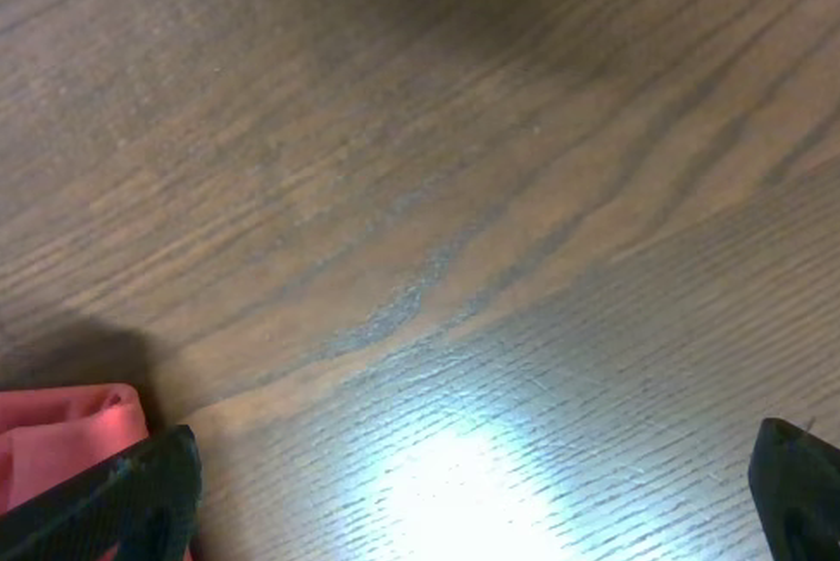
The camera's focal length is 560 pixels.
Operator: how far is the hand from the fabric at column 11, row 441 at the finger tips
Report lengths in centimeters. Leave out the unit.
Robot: 23.6
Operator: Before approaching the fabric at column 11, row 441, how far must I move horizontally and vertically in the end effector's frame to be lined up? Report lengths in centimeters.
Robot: 19.1 left, 9.1 down
